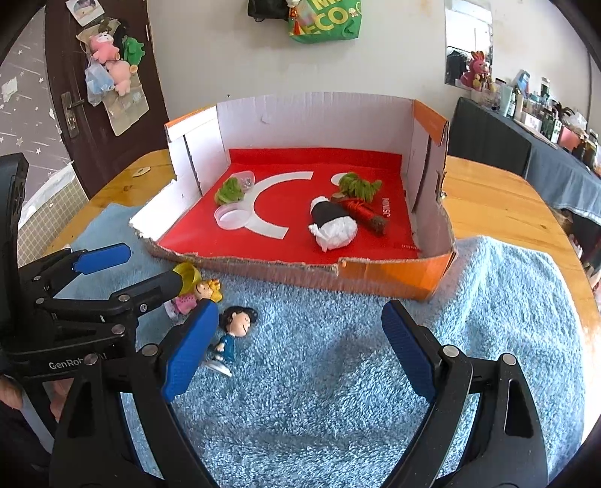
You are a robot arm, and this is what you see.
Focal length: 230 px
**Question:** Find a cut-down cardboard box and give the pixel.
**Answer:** (375, 280)

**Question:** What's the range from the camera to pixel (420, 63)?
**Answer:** 0.798 m

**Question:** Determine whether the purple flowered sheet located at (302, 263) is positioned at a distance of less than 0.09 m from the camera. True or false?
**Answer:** I don't see any purple flowered sheet in this image.

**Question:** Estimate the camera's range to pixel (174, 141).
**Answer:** 0.228 m

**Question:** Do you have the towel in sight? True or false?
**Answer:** True

